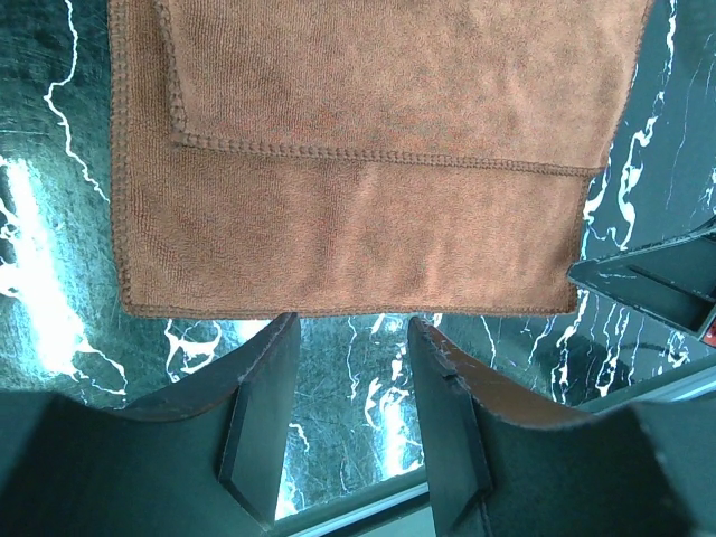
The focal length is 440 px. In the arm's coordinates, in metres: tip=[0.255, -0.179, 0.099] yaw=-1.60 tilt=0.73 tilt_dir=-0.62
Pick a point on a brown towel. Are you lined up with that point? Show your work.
Brown towel: pixel (324, 157)
Spot straight below the gripper: (279, 267)
Gap right in the image ≈ 0.023 m
Gap up in the image ≈ 0.055 m
Image right, in the arm's axes = (cos(yaw), sin(yaw)) = (cos(-1.60), sin(-1.60)) = (-0.029, -1.000)
Image up, in the arm's axes = (-sin(yaw), cos(yaw)) = (1.000, -0.029)
Move = gap right × image right + gap up × image up = 0.023 × (-0.029, -1.000) + 0.055 × (1.000, -0.029) = (0.054, -0.025) m
New position = tip + move = (0.255, -0.179) + (0.054, -0.025) = (0.309, -0.204) m
Length of the move = √(0.054² + (-0.025)²) = 0.060 m
Lined up (within 0.02 m)? 0.060 ≥ 0.02, so no
